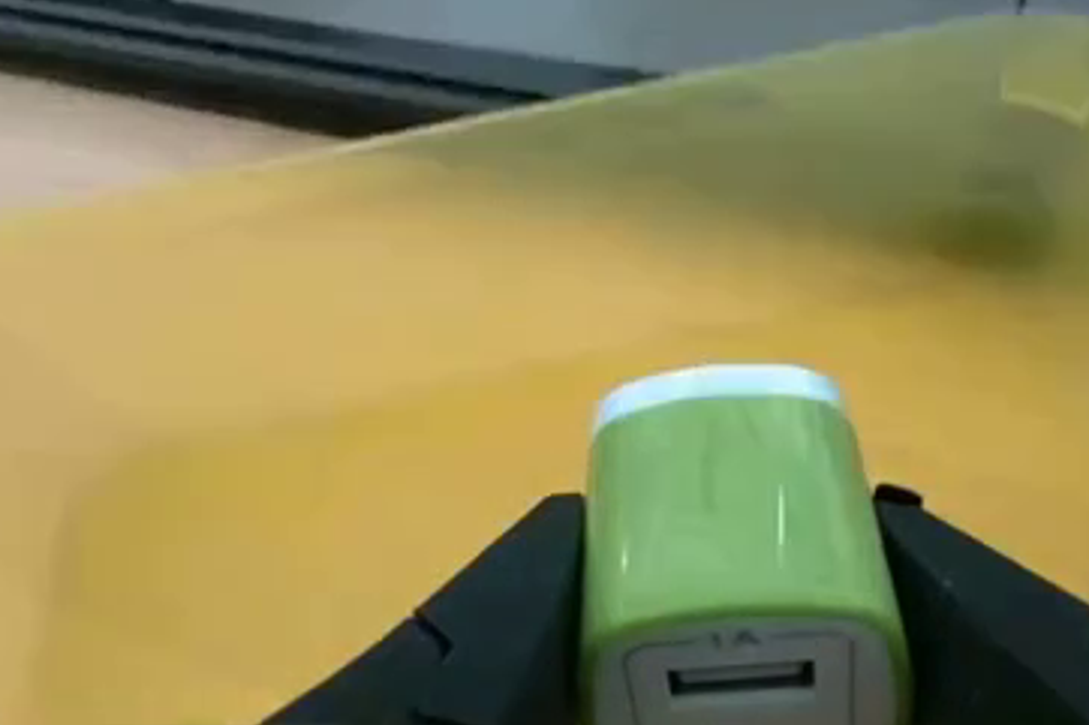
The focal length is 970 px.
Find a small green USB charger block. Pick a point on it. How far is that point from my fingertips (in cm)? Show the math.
Where the fingertips would meet: pixel (720, 538), depth ≈ 10.9 cm
Small green USB charger block: pixel (735, 573), depth ≈ 8.1 cm
Forward = object depth − fingertip depth = 8.1 − 10.9 = -2.8 cm
Right of the fingertips ≈ -0.1 cm
Down from the fingertips ≈ -0.2 cm
Straight-line distance = √(forward² + right² + down²) = √((-2.8)² + (-0.1)² + (-0.2)²) = 2.8 cm
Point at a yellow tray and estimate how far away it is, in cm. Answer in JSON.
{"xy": [112, 395], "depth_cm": 22.4}
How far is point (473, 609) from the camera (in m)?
0.07
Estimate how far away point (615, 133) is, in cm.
19.6
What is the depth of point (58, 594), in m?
0.21
